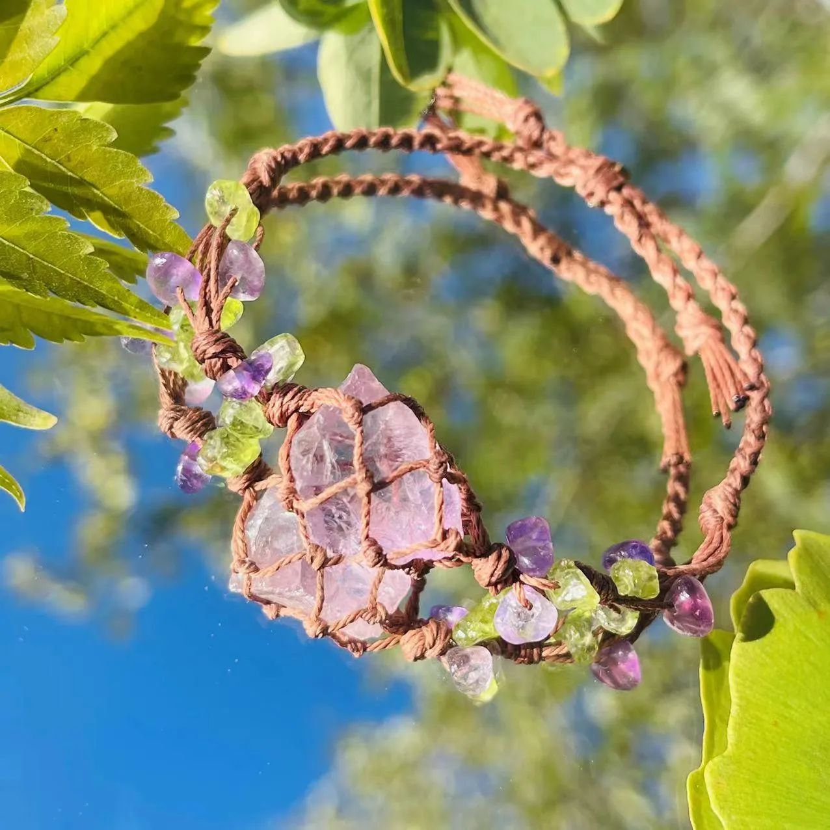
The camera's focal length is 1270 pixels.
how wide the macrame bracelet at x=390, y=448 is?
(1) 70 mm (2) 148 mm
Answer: (1) 70 mm
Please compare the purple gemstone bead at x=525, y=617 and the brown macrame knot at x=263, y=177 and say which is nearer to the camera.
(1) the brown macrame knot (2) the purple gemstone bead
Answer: (2) the purple gemstone bead
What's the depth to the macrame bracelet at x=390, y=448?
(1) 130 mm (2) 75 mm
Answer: (1) 130 mm
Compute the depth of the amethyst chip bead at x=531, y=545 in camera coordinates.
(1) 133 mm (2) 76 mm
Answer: (1) 133 mm
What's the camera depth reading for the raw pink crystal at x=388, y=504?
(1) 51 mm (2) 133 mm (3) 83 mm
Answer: (2) 133 mm
